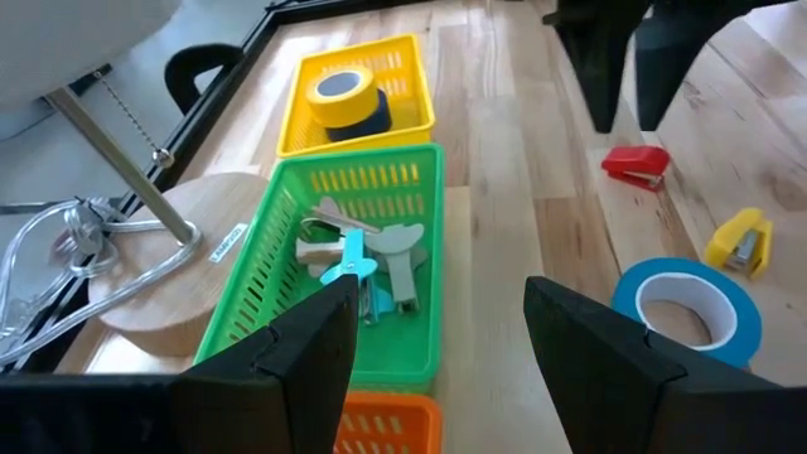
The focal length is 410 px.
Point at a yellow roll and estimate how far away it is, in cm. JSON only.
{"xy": [343, 92], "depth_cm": 33.8}
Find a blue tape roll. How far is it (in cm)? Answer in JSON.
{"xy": [676, 279], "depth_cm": 20.8}
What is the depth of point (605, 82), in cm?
23.5
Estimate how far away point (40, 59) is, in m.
0.133
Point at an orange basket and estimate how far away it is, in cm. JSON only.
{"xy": [391, 423], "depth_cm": 16.9}
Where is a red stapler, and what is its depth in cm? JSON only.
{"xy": [634, 164], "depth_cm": 27.4}
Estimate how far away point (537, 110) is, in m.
0.362
